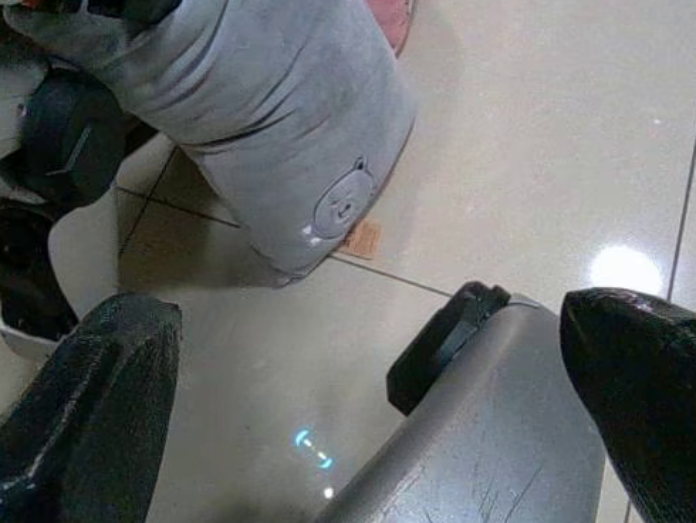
Prompt: how far past pixel 30,351 is pixel 642,98, depth-wise
Response: 24.9 cm

Prompt: Of the two, pixel 435,464 and pixel 216,70, which one is farther back?
Response: pixel 216,70

Prompt: please estimate depth for pixel 651,473
Response: 8.2 cm

Prompt: In this picture, how far from the camera is pixel 209,7?
Response: 36.8 cm

Prompt: depth from camera for pixel 192,12
Response: 36.0 cm

Prompt: Pixel 192,12 from pixel 30,351, distance?
Response: 28.7 cm

